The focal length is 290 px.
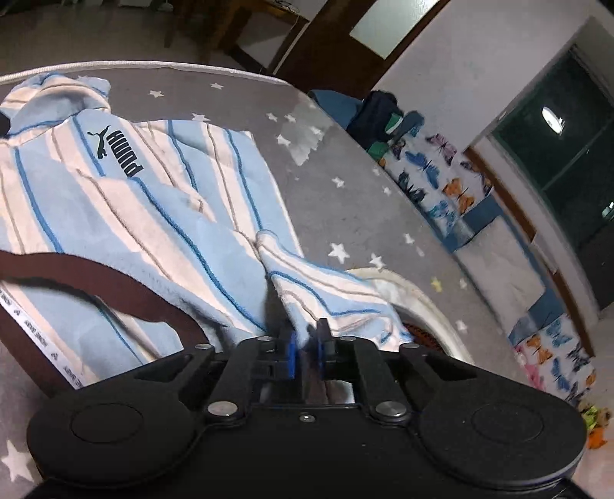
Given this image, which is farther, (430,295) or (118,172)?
(430,295)

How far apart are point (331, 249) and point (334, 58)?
2.491m

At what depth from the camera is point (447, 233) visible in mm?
1499

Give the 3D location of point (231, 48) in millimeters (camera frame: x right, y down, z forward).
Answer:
(-793, -2181, 2329)

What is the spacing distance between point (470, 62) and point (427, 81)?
1.144ft

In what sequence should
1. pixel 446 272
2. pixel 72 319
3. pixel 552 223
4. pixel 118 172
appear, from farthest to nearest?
pixel 552 223, pixel 446 272, pixel 118 172, pixel 72 319

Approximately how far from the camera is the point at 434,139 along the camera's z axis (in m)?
1.473

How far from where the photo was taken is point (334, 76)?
6.987 ft

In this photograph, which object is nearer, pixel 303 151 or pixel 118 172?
pixel 118 172

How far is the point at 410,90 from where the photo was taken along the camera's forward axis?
5.388 ft

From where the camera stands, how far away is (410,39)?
147.8cm

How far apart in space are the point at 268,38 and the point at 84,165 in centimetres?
276.4

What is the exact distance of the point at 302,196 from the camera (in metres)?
0.323

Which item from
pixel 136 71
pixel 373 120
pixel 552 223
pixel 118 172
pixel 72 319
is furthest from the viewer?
pixel 552 223

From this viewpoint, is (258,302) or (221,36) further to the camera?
(221,36)

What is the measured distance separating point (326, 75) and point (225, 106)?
230.2 cm

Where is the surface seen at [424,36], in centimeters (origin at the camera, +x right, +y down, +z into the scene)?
(80.2, -153.2, 141.8)

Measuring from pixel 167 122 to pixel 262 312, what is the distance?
229 millimetres

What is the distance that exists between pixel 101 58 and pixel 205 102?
80.85 inches

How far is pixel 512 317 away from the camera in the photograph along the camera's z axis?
1.319m

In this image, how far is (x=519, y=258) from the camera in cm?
137.4

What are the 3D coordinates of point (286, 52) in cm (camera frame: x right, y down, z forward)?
(-18.8, -181.3, 205.0)

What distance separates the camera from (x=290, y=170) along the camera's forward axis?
1.124 ft
